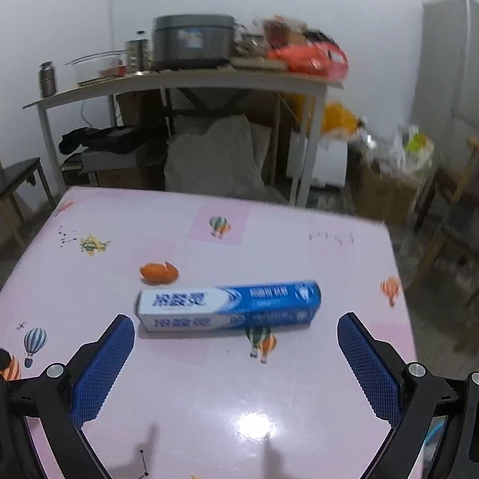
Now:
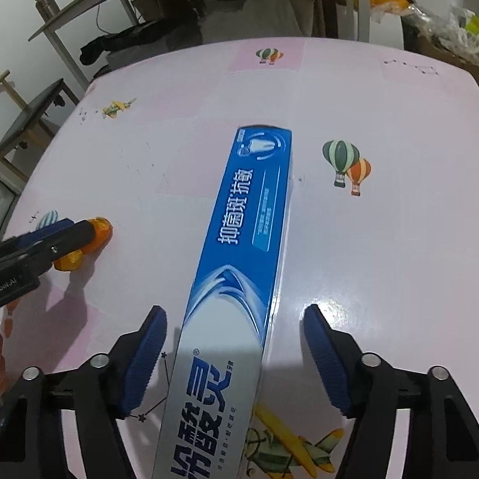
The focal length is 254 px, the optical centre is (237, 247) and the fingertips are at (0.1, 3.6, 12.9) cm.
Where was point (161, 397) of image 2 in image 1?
[139, 475]
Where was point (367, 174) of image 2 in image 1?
[273, 347]
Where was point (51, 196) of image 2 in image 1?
[34, 310]
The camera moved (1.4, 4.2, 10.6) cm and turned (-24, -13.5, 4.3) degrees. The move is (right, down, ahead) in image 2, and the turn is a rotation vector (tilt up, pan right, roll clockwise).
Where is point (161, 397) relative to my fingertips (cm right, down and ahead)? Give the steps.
Same point in image 1: (139, 475)
Lens distortion: too large to triangulate
Estimated depth ≈ 12.7 cm
Right of the camera ≈ -4.5 cm
Down from the camera ≈ 8.9 cm
From the fingertips = (right, down, depth) - fingertips = (-4.5, 8.9, 12.7) - (0.1, 3.6, 12.9) = (-4.6, 5.3, -0.2) cm
Between the fingers? no
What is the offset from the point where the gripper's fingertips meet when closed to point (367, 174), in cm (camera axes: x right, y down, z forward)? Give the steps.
Same point in image 1: (273, 347)
Lens distortion: too large to triangulate
Estimated depth ≈ 15.8 cm
Right of the camera ≈ 9.2 cm
Down from the camera ≈ -5.2 cm
From the fingertips = (right, down, depth) - fingertips = (9.2, -5.2, 15.8) - (0.1, 3.6, 12.9) = (9.1, -8.8, 2.9) cm
Between the fingers? no
